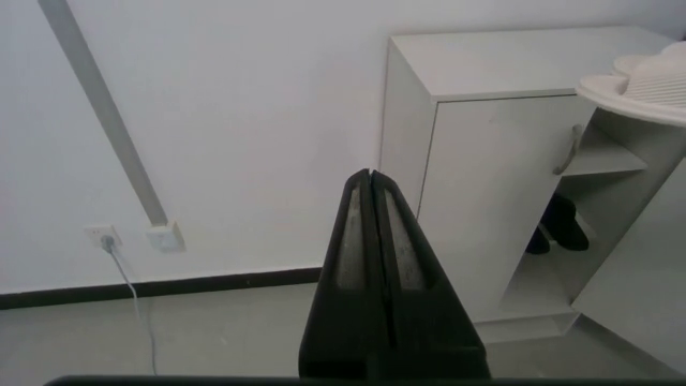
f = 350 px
**I need to know which of the spot at 229,211 and the spot at 80,148 is farther from the camera.**
The spot at 229,211.

**how far away is the shelf at 601,160 from the camera in this shot
(Unit: cm)**
69.3 cm.

**How far apart, point to point, are the shelf at 601,160 and the spot at 595,292 (cm)?**
35.1 cm.

**Depth of the spot at 595,292 from the viewer (cm)?**
84.2 cm.

